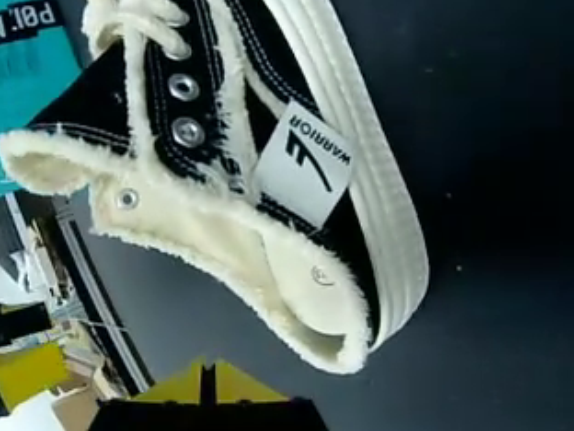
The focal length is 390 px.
Now determine: the spot at pixel 499,332 or the spot at pixel 516,137, which is farther from the camera? Answer: spot at pixel 499,332
How far away does the spot at pixel 54,266 sit from the point where this was shot? [meters] Answer: 1.240
Tell me the distance from the camera to the spot at pixel 459,2. [meters] Answer: 0.119
